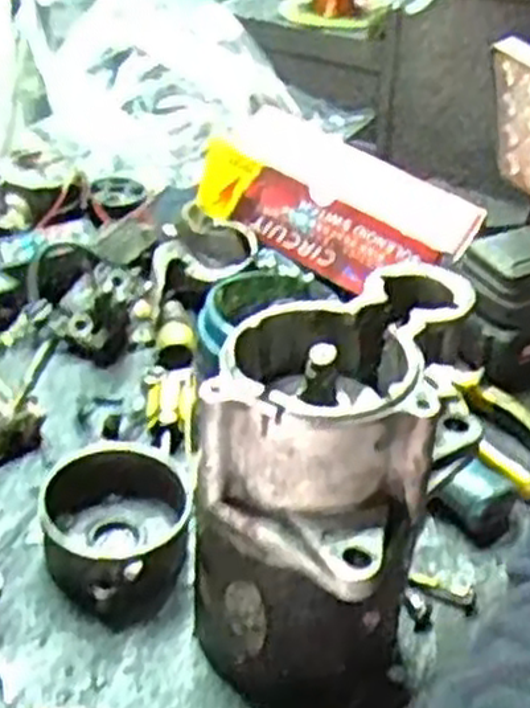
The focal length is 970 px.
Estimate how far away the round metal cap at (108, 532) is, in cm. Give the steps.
Endpoints: (115, 442), (115, 628)
Real size ≈ 10.4 cm
Size in the image = 628 − 442 = 186 px
Depth = focal length × real size / size in the image = 970 × 10.4 / 186 = 54.2 cm
